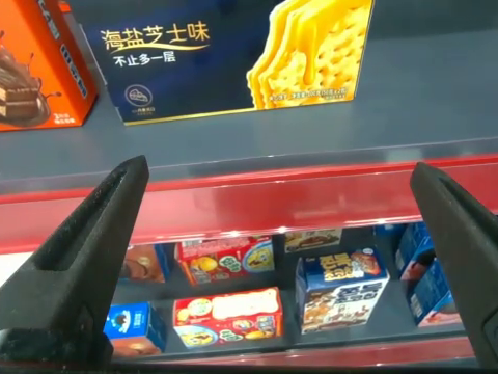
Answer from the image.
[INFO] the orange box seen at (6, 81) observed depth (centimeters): 20.1
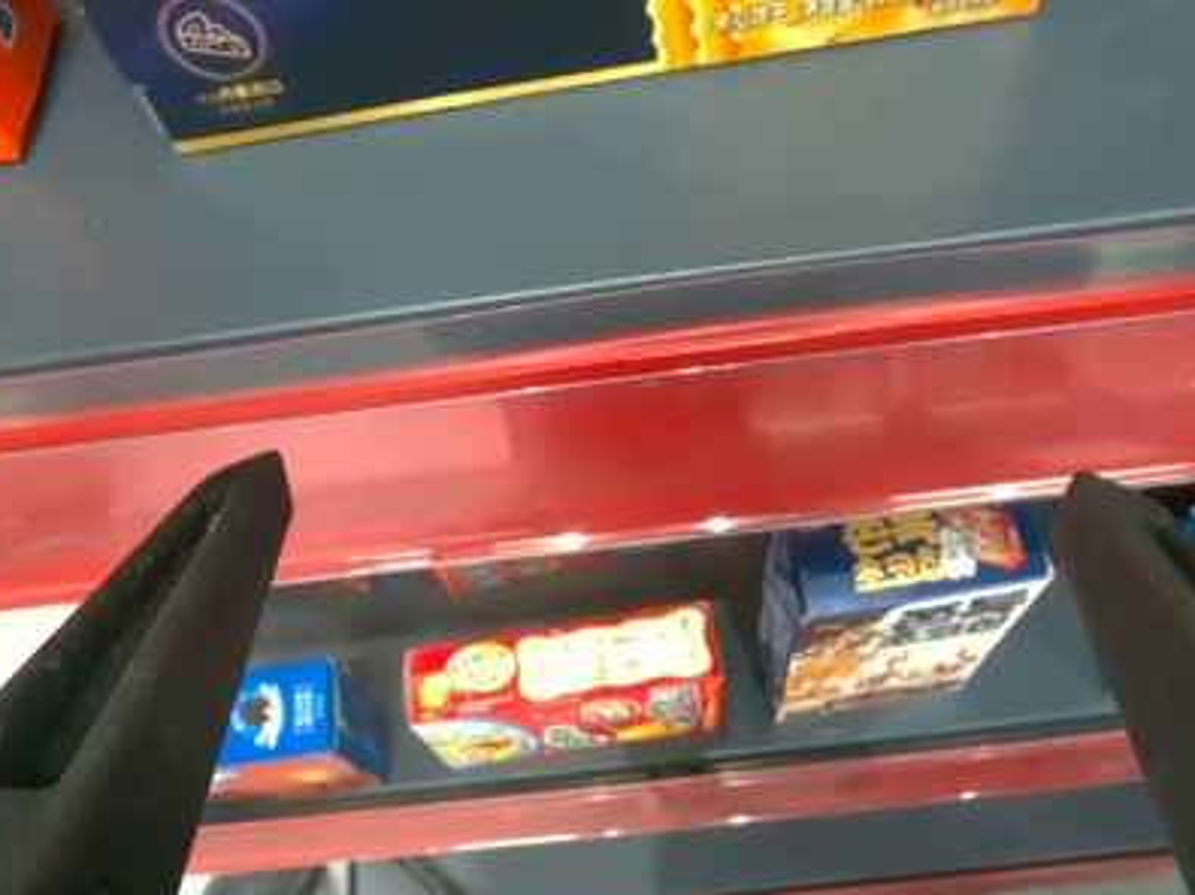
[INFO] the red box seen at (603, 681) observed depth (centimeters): 44.8
